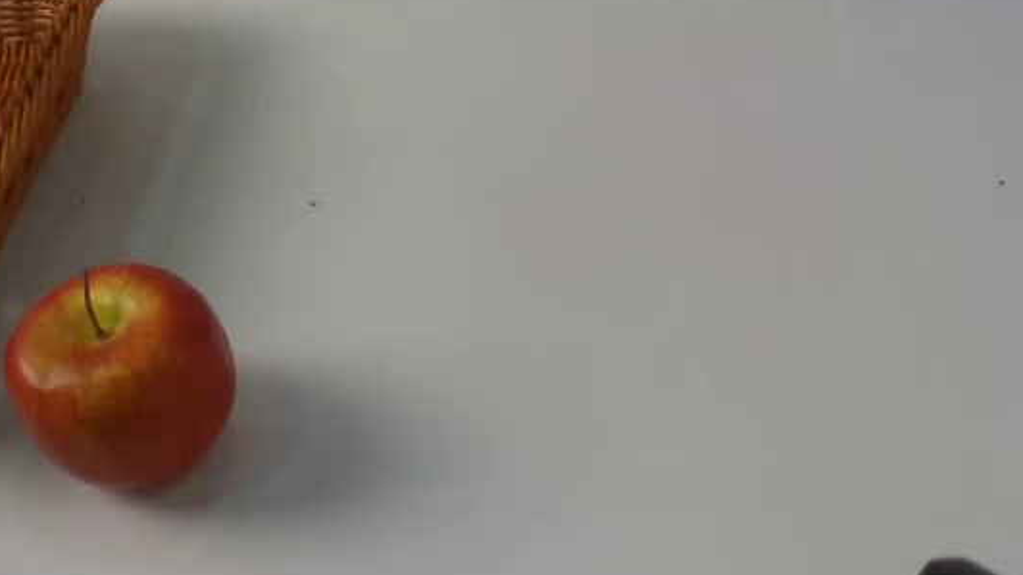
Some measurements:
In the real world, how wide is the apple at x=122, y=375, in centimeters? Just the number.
7.9
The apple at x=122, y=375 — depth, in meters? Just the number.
0.411
